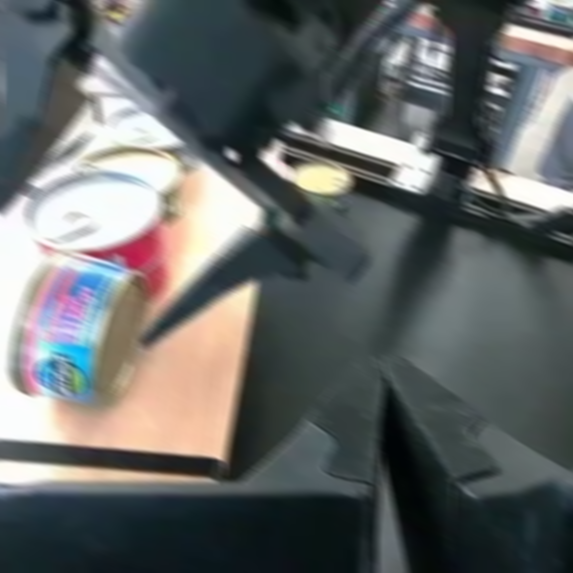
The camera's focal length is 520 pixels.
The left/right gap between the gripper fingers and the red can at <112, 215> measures 16.3 cm left.
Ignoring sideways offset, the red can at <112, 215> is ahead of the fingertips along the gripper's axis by 24.5 cm.
